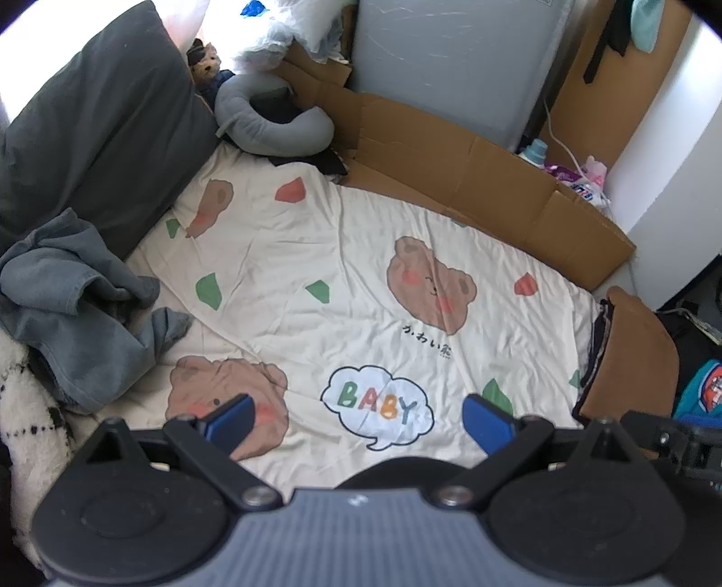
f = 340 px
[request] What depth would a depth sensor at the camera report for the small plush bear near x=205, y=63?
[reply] 48.0 centimetres.
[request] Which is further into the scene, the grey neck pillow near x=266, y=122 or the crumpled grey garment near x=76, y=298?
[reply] The grey neck pillow.
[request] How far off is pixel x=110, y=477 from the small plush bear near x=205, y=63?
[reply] 75.1 centimetres.
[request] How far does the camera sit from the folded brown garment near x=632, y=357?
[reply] 45.4 centimetres.
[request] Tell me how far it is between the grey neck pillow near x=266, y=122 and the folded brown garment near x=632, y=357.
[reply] 80.7 centimetres.
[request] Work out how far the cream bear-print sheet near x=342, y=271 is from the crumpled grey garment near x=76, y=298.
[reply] 42.8 centimetres.
